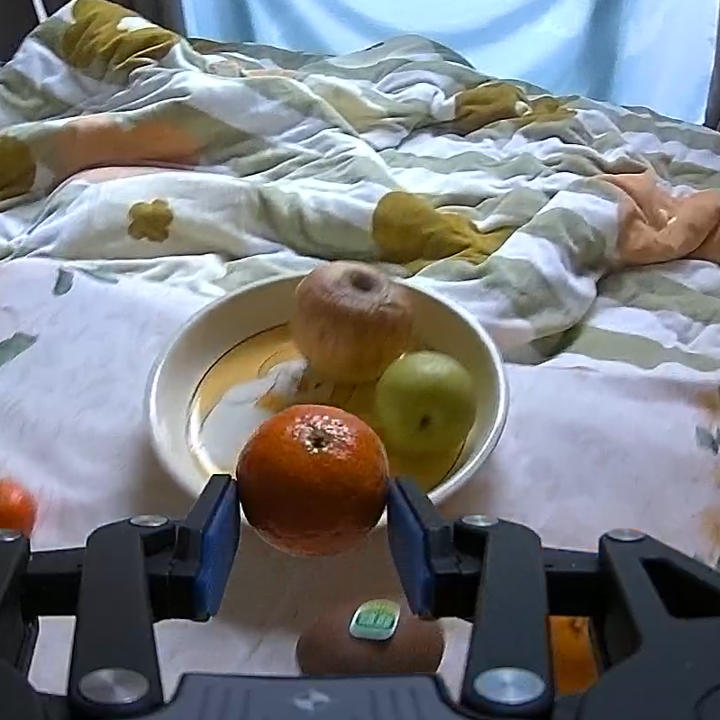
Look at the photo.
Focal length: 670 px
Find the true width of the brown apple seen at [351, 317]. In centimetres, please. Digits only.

6.7

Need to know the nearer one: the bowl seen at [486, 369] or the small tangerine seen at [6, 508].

small tangerine

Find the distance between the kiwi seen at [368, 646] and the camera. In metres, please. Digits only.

0.237

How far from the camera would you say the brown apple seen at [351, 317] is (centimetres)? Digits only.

35.3

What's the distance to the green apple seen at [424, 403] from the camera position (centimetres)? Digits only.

32.5

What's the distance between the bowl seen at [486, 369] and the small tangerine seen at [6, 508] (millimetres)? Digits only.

267

